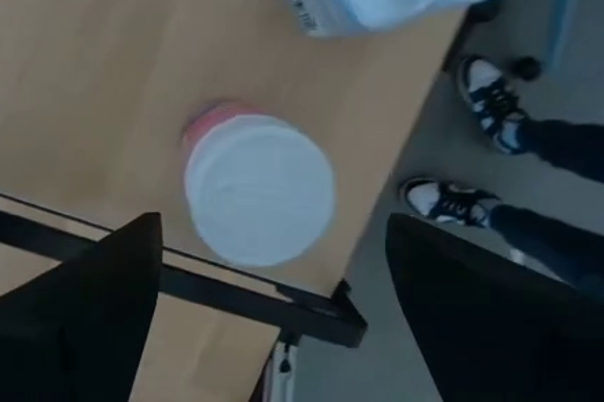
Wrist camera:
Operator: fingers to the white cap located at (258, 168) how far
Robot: 18 mm
